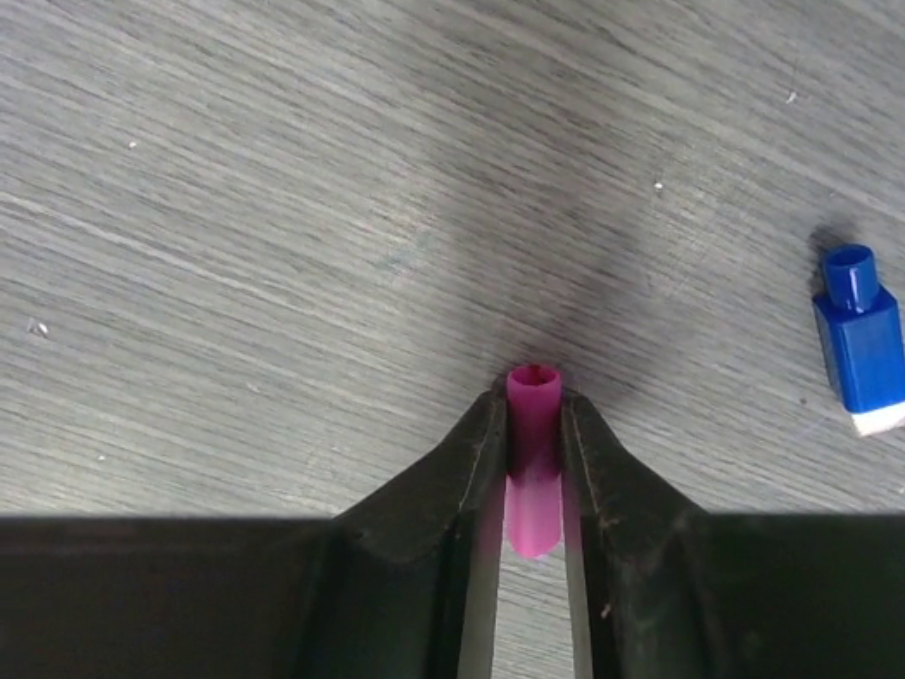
Operator: For someone behind the camera facing the same way, is the blue cap @ (859, 337) on their right-hand side?
Robot: yes
Operator: Where would you grab the blue cap @ (859, 337), its left or right side, to pull it out toward the nearest side edge of the image?
Robot: right
